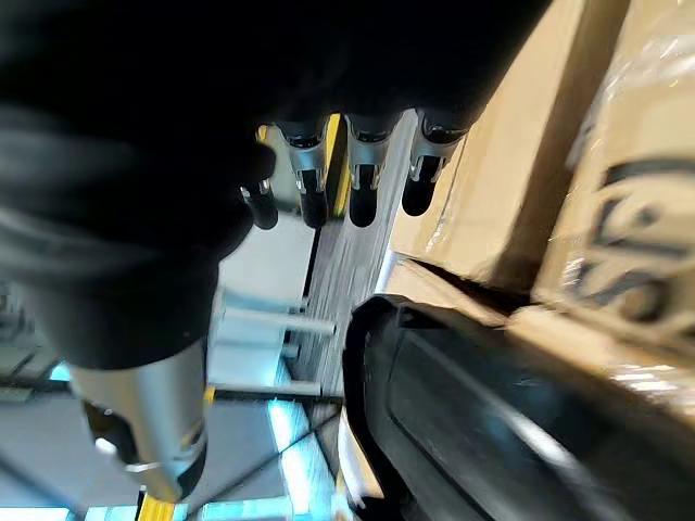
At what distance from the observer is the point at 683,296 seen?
0.102 meters

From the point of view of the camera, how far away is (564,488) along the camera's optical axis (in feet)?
0.337

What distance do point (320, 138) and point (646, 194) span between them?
4.64 inches

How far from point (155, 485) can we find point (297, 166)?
14.4cm

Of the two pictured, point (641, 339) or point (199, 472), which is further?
point (199, 472)

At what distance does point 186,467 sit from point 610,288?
0.181 m

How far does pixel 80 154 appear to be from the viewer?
48mm

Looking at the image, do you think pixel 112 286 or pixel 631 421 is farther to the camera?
pixel 631 421

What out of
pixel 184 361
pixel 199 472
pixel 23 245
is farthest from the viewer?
pixel 199 472

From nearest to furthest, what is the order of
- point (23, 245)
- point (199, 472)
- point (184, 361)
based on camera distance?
point (23, 245), point (184, 361), point (199, 472)

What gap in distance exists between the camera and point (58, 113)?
43 mm

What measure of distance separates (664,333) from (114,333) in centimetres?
16.0

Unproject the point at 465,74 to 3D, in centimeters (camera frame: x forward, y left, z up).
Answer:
(6.5, -2.5, 3.9)

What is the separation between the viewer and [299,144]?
117 mm

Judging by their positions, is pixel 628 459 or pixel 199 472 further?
pixel 199 472

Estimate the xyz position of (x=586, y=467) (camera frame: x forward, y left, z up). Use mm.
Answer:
(99, -76, -59)

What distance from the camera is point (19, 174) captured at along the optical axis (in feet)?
0.159

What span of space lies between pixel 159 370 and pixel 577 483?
0.127 meters

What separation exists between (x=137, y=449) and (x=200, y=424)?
2.8 centimetres

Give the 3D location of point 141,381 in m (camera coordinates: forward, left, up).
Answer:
(0.083, 0.050, -0.028)

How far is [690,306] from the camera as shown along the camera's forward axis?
10.2 cm

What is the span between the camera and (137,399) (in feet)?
0.283

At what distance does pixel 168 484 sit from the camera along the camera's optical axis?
137 mm
